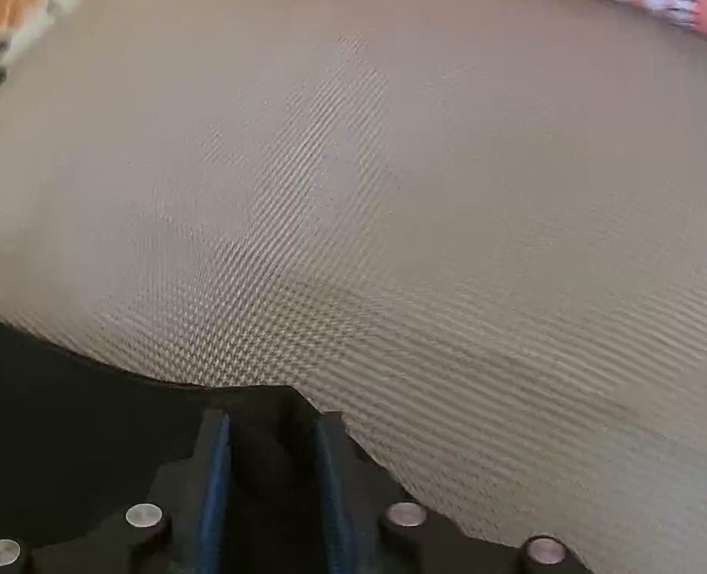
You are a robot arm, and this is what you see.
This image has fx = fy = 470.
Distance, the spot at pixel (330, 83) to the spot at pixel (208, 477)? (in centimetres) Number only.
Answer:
19.8
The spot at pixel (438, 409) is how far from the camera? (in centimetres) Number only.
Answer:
14.2
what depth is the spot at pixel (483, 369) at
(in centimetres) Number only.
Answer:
14.4
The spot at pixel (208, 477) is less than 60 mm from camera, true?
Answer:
no
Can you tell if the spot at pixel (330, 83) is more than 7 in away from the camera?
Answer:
yes
